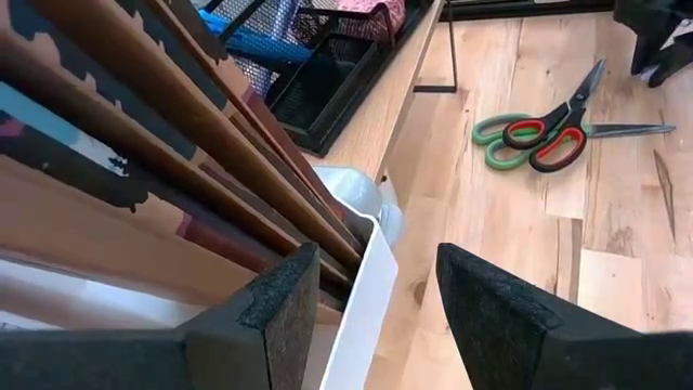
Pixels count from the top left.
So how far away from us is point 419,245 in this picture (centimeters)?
38.0 centimeters.
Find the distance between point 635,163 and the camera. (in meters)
0.355 meters.
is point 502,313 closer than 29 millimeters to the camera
Nope.
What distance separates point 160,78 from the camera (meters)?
0.068 meters.
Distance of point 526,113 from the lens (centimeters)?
42.5 centimeters.
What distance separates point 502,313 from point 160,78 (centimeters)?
8.3 centimeters.
